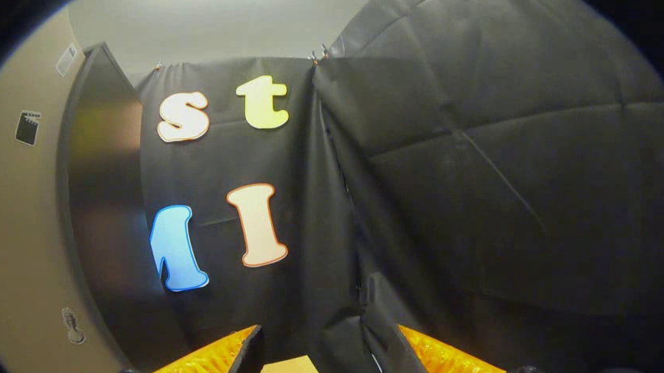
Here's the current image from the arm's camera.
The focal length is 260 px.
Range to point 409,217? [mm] About 366 mm.
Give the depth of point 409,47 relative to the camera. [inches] Estimated at 12 in.
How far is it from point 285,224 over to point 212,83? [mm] It's about 418 mm.
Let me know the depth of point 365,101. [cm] The depth is 43 cm.
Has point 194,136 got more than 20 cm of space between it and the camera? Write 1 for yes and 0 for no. 1
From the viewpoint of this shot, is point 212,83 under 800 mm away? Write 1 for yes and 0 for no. 1
